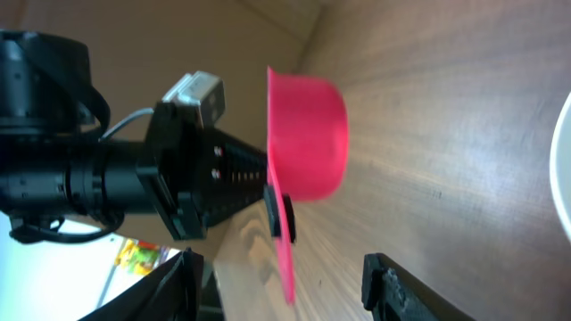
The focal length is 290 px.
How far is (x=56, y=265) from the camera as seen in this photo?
2.135 metres

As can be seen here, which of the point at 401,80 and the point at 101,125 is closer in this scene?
the point at 101,125

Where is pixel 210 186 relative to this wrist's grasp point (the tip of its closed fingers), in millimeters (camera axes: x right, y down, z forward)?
(-47, -17, 94)

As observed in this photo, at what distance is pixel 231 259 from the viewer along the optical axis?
707 mm

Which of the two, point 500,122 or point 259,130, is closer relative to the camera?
point 500,122

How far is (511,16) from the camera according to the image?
0.279 meters

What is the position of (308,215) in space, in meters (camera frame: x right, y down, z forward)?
(0.042, 0.091, 0.475)

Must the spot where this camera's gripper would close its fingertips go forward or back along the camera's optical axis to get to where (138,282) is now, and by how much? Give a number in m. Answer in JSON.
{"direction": "back", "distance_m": 0.026}

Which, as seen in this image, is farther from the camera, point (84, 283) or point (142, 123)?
point (84, 283)

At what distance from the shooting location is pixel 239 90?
75.0 centimetres

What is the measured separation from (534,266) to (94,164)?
30.7 centimetres

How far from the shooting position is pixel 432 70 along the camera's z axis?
34.5 centimetres

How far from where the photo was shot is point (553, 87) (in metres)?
0.226

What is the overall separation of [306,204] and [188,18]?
1.720ft

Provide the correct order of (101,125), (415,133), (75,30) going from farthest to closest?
(75,30)
(415,133)
(101,125)

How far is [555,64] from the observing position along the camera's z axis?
0.758ft

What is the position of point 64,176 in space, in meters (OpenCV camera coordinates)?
(-0.141, 0.011, 0.185)

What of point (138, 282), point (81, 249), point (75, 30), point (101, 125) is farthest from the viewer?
point (81, 249)

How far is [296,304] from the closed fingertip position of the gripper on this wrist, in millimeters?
367

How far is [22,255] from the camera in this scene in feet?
6.751

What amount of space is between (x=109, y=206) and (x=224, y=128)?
0.576 metres

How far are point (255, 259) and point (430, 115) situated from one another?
0.429 m

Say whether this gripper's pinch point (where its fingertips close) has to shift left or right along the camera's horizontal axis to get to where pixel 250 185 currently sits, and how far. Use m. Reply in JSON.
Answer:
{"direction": "left", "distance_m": 0.022}

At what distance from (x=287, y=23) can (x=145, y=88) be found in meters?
0.393

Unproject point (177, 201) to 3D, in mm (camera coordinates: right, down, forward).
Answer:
(-69, 28, 191)

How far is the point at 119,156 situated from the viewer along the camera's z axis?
7.69 inches
